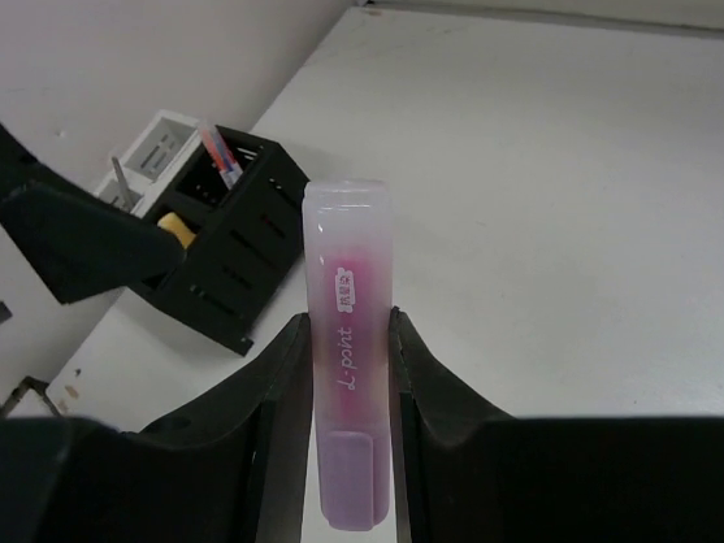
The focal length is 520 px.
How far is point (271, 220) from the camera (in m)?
0.507
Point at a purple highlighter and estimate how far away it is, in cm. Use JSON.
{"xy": [347, 216], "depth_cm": 13.1}
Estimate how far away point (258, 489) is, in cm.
7.1
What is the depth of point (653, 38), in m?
0.530
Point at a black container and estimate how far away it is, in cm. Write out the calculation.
Position in the image: (246, 227)
Opposite edges: (178, 318), (271, 141)
Apparent size = √((271 - 178)² + (318 - 141)²) = 200 px
Physical size ≈ 18.5 cm
Depth = focal length × physical size / apparent size = 520 × 18.5 / 200 = 48.1 cm
